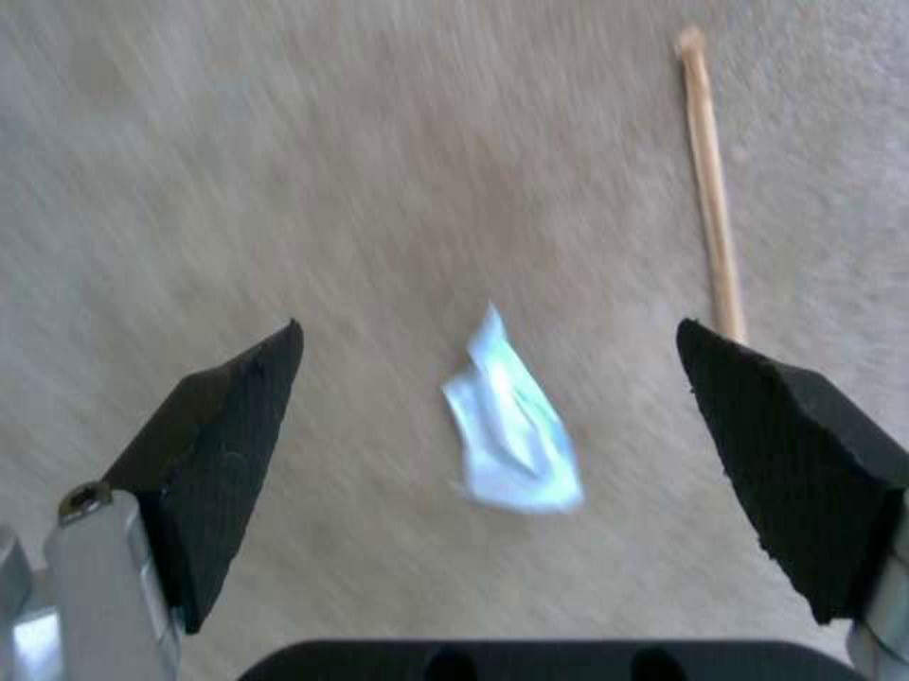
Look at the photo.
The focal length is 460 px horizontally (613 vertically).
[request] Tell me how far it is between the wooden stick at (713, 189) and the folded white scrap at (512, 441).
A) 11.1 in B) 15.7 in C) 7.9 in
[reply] C)
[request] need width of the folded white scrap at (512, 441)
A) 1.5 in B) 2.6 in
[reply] B)
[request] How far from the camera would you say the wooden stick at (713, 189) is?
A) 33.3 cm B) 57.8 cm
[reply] A)
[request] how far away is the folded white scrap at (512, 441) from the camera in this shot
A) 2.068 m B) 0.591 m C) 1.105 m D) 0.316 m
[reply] D)
